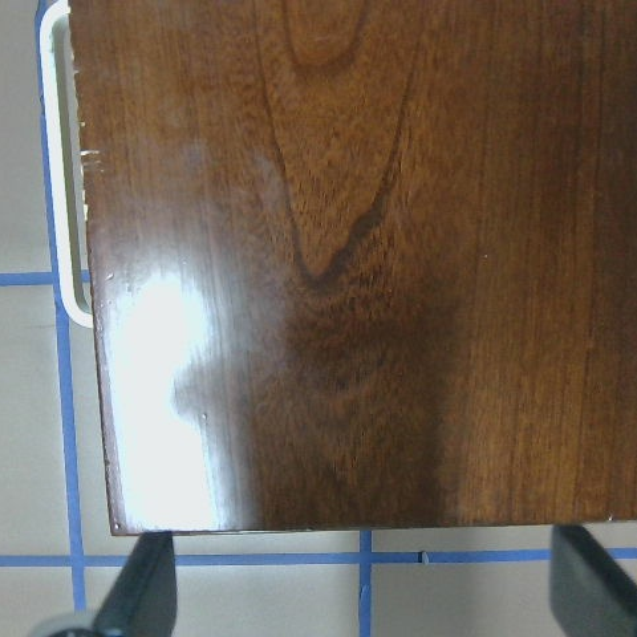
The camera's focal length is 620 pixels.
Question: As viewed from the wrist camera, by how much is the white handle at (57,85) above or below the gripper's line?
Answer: up by 15.9 centimeters

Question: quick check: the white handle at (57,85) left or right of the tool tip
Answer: left

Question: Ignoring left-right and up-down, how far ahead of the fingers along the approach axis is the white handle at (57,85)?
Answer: 17.2 centimeters

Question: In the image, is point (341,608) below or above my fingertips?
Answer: below

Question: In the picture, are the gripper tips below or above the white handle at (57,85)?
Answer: below

